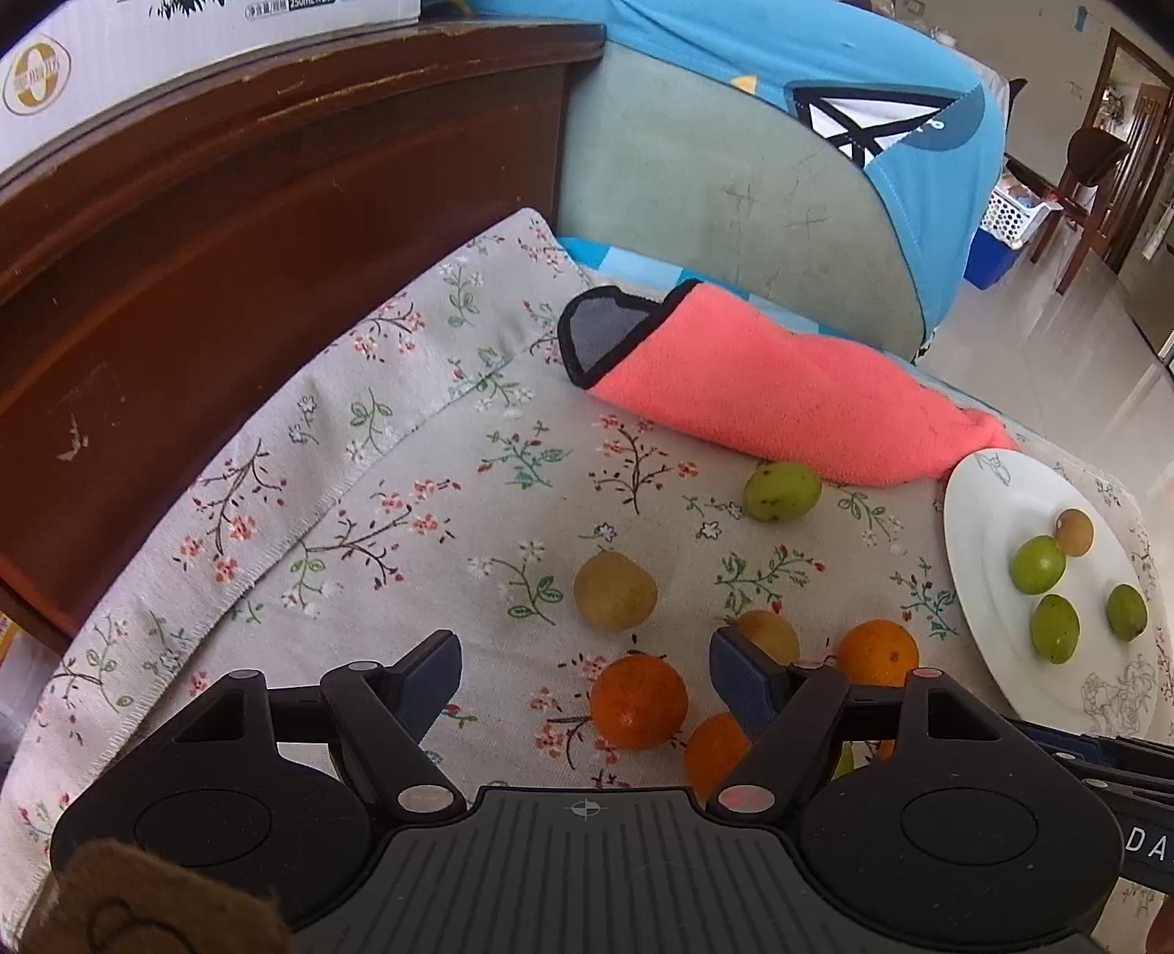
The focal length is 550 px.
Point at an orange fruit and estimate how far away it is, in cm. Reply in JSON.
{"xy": [637, 697], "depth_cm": 16.4}
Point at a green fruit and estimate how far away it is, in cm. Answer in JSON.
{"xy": [780, 492], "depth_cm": 22.9}
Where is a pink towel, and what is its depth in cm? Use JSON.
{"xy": [698, 362], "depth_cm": 26.4}
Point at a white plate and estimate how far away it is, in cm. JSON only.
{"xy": [1004, 498], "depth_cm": 26.0}
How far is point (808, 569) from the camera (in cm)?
22.8
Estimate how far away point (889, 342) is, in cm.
36.4
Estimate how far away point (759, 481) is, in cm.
23.3
